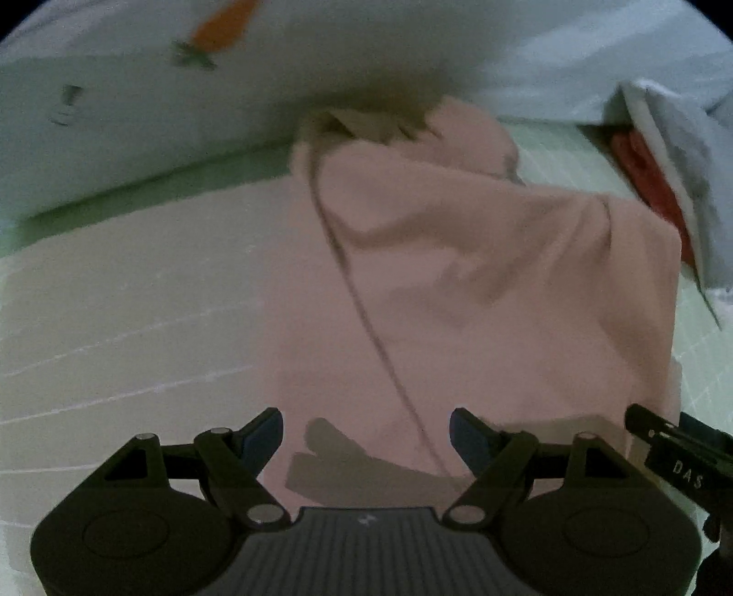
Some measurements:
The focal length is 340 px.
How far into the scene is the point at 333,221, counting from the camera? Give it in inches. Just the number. 9.3
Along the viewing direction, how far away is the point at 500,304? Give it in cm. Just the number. 21.2
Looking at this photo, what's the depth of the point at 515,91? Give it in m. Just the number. 0.259
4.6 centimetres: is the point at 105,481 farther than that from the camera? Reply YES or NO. YES
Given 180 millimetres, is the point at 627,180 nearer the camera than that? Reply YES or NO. NO
